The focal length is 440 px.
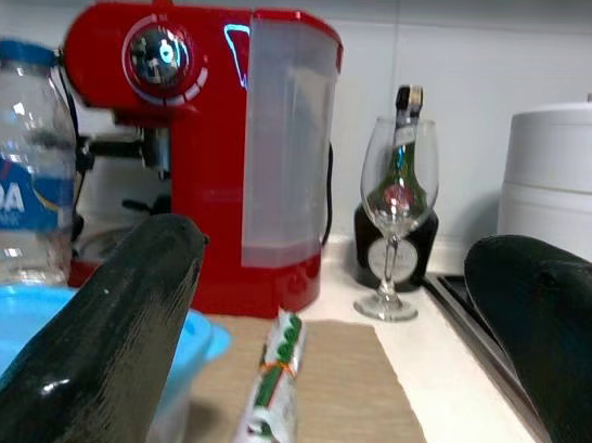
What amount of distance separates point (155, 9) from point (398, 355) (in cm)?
34.6

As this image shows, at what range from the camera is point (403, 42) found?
0.571 meters

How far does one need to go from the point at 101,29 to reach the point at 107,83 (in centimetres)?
4.4

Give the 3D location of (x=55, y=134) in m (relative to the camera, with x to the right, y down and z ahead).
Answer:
(-0.148, -0.054, 0.273)

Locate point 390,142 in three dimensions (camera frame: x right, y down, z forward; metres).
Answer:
(0.091, -0.077, 0.424)

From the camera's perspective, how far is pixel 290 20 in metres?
0.371

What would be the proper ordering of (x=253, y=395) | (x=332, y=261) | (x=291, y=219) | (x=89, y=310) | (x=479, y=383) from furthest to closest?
(x=332, y=261) → (x=291, y=219) → (x=479, y=383) → (x=253, y=395) → (x=89, y=310)

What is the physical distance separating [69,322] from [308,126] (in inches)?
14.22

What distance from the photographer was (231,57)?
367mm

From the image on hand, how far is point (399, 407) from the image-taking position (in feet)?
0.915

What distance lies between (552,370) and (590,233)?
353mm

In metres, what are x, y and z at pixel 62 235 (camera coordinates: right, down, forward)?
(-0.150, 0.009, 0.286)

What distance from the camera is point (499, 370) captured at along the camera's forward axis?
329mm

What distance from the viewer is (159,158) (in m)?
0.454

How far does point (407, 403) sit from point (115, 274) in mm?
260

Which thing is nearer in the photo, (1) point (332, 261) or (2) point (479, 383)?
(2) point (479, 383)

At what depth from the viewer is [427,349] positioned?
14.51 inches

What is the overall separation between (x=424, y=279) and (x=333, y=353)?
9.05 inches

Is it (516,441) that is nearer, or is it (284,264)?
(516,441)

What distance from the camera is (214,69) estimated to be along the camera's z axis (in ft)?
1.207

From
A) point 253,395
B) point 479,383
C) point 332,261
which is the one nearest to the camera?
point 253,395

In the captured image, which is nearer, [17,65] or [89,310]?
[89,310]

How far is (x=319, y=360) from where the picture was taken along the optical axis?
1.099 feet
